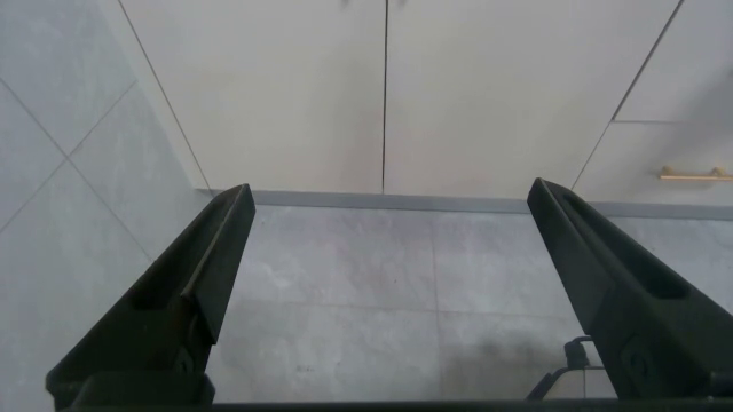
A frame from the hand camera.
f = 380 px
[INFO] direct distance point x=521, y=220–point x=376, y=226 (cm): 38.5
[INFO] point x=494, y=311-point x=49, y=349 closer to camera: point x=49, y=349
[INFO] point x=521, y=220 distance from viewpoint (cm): 97.9
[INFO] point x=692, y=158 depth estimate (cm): 76.7
